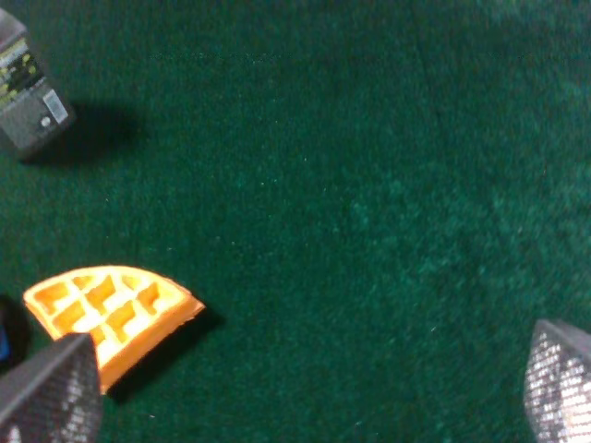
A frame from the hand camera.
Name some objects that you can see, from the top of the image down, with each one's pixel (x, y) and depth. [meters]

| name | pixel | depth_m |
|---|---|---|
| gray box | [32, 110] | 0.427 |
| orange toy waffle | [126, 311] | 0.363 |

